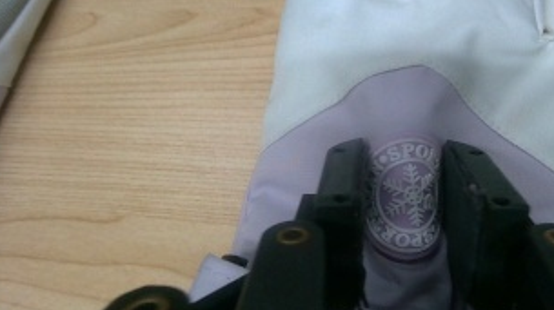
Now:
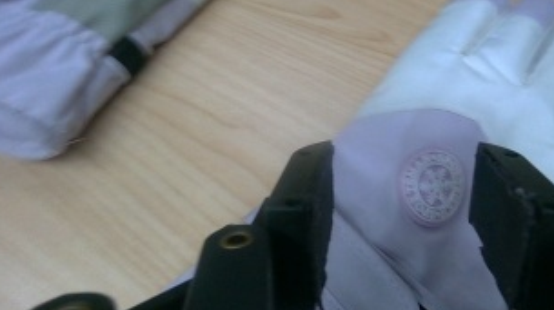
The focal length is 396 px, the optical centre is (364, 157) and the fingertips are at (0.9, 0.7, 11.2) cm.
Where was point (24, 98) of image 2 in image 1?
out of view
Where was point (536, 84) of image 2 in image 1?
out of view
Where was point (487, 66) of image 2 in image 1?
out of view
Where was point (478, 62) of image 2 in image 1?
out of view
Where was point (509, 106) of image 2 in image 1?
[452, 22]
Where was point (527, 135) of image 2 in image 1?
[494, 49]
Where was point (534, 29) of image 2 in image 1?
out of view
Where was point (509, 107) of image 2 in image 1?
[453, 25]
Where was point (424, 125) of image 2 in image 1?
[356, 111]
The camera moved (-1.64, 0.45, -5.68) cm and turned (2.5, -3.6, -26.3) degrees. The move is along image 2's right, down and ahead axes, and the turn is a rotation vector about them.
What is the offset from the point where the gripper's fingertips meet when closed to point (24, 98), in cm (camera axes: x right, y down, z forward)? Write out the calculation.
In image 1: out of view, so can't triangulate
Depth by eye ≈ 17.8 cm
Right of the camera = (x − centre x) × depth / focal length = (24 − 364) × 17.8 / 396 = -15.3 cm
Down from the camera = (y − centre y) × depth / focal length = (98 − 157) × 17.8 / 396 = -2.7 cm
Offset = (right, down, depth) − fingertips = (-15.3, -2.7, 17.8) − (0.9, 0.7, 11.2) = (-16.2, -3.4, 6.6) cm
Between the fingers? no
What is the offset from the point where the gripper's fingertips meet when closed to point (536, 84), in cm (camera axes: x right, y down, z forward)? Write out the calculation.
In image 1: out of view, so can't triangulate
Depth by eye ≈ 17.4 cm
Right of the camera = (x − centre x) × depth / focal length = (536 − 364) × 17.4 / 396 = 7.6 cm
Down from the camera = (y − centre y) × depth / focal length = (84 − 157) × 17.4 / 396 = -3.2 cm
Offset = (right, down, depth) − fingertips = (7.6, -3.2, 17.4) − (0.9, 0.7, 11.2) = (6.7, -3.9, 6.2) cm
Between the fingers? no
